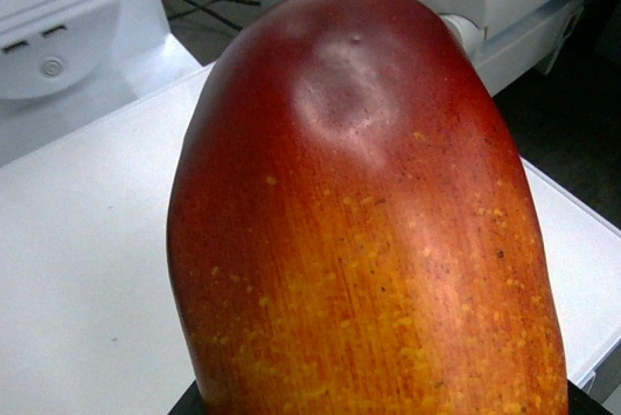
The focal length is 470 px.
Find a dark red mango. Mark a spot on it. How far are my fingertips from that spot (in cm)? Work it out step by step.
Where the fingertips would meet: pixel (368, 352), depth ≈ 10.0 cm
Dark red mango: pixel (374, 283), depth ≈ 6.0 cm
Forward = object depth - fingertip depth = 6.0 - 10.0 = -4.0 cm
Right of the fingertips ≈ -0.3 cm
Down from the fingertips ≈ -1.8 cm
Distance = sqrt(forward^2 + right^2 + down^2) = sqrt((-4.0)^2 + (-0.3)^2 + (-1.8)^2) = 4.4 cm
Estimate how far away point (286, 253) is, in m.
0.062
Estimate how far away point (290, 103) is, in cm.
6.6
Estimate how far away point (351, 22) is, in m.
0.071
